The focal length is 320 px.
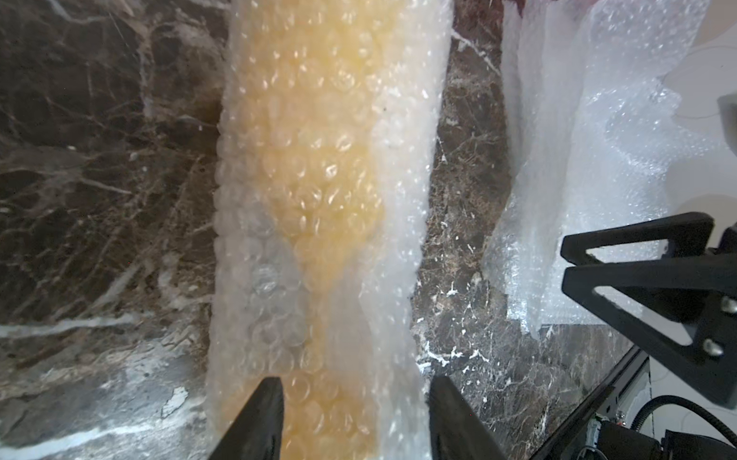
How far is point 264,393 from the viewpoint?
0.283 ft

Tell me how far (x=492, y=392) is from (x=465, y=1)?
1.100ft

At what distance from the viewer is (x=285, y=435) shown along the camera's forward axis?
11.1 cm

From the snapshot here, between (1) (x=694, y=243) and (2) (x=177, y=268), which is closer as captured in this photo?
(2) (x=177, y=268)

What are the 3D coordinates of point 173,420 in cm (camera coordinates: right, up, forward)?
(-8.8, -8.0, 14.4)

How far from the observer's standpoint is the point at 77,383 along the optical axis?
12.3cm

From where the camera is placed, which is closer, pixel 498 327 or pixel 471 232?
pixel 471 232

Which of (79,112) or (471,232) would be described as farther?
(471,232)

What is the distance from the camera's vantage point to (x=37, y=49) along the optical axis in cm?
11.3

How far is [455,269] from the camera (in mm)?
273

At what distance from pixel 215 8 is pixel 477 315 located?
282 millimetres

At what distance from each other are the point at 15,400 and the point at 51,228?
0.193 feet

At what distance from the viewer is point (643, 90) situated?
1.313 feet

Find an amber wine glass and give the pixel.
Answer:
(322,150)

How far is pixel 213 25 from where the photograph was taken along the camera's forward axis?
152 mm

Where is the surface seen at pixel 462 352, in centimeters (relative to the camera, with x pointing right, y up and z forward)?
(7.8, -9.6, 27.8)

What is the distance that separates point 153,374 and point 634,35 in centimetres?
40.5

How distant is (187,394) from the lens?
0.15 m
